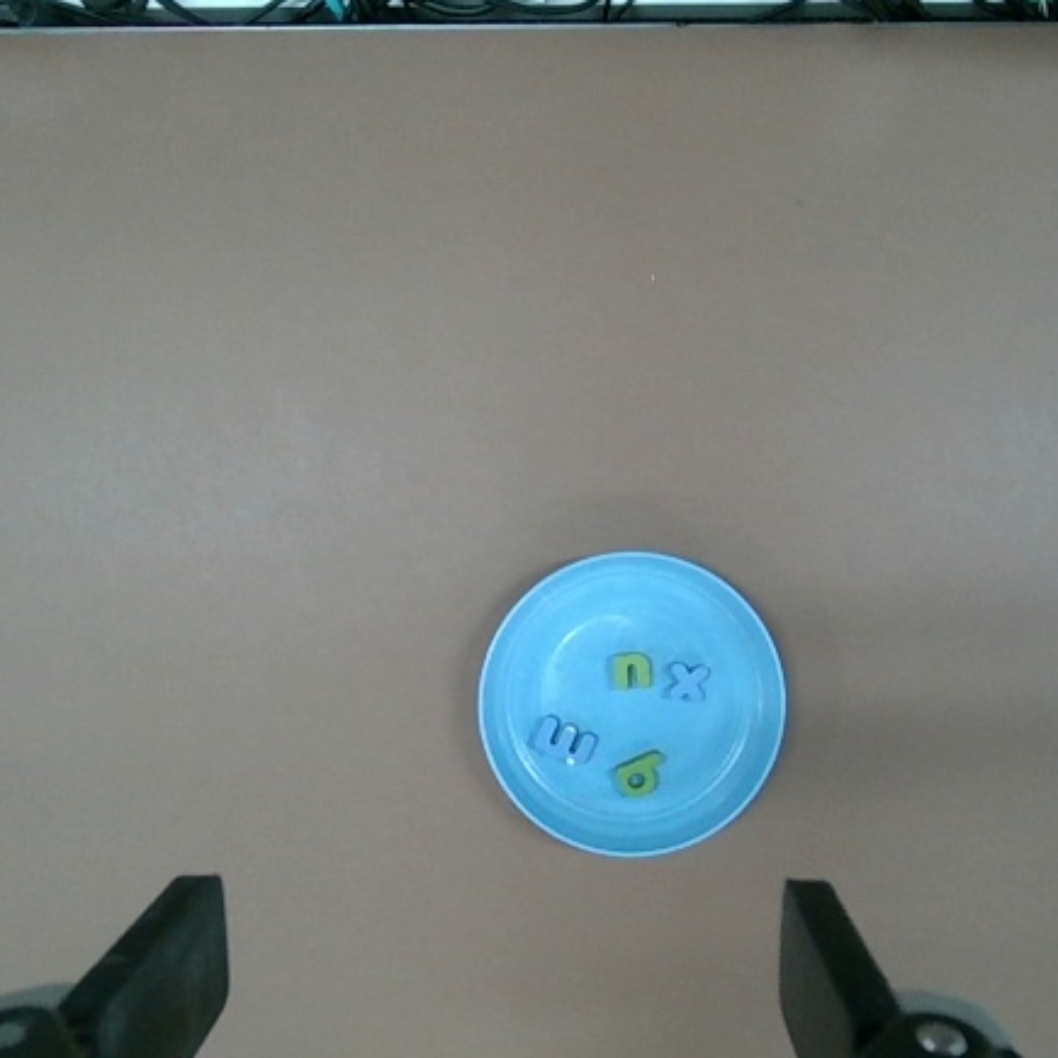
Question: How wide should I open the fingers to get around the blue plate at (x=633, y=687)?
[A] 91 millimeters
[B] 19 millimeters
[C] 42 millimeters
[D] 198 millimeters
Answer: D

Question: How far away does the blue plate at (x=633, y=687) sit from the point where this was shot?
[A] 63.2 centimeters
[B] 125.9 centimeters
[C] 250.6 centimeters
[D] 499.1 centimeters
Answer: A

